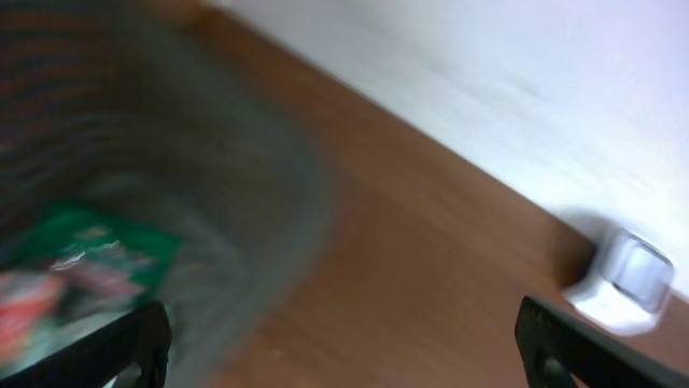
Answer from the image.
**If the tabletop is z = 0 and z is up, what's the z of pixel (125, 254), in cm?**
Its height is 1.6cm.

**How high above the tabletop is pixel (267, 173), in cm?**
Its height is 0.0cm.

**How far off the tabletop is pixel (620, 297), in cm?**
It's 6.1cm up.

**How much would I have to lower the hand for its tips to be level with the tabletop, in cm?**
The tips are 37.0cm up.

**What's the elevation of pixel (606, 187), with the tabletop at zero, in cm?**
It's 10.2cm up.

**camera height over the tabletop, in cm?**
It's 46.8cm up.

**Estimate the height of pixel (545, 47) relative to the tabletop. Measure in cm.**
It's 23.4cm up.

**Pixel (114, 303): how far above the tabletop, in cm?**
Its height is 1.8cm.

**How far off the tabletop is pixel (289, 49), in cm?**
Its height is 1.9cm.

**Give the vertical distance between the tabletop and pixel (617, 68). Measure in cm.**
Its height is 25.3cm.

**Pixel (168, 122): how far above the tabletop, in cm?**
Its height is 0.0cm.

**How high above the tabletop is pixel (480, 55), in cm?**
It's 18.4cm up.

